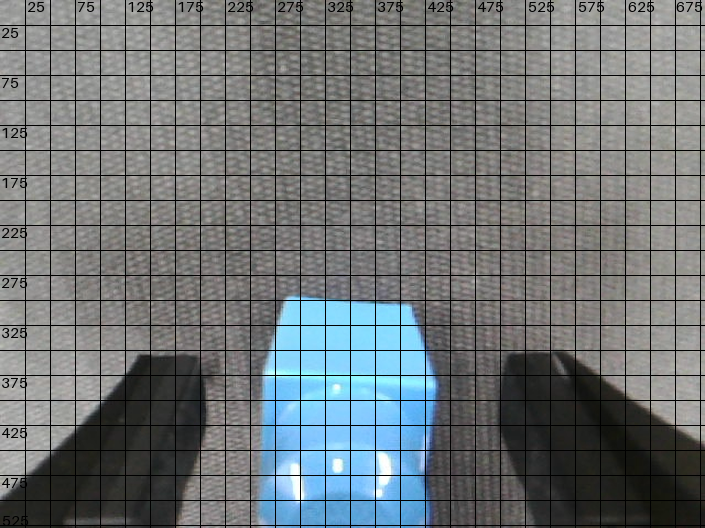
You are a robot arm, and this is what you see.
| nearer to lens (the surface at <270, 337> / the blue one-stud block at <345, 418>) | The blue one-stud block at <345, 418>. |
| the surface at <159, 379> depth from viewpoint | 0.10 meters. |
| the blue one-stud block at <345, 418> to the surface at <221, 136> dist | 0.07 meters. |
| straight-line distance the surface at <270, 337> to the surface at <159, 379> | 0.04 meters. |
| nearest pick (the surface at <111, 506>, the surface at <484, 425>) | The surface at <111, 506>. |
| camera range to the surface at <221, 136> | 0.12 meters. |
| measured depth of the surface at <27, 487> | 0.07 meters. |
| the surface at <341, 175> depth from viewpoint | 0.12 meters. |
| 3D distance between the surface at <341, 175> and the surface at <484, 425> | 0.07 meters. |
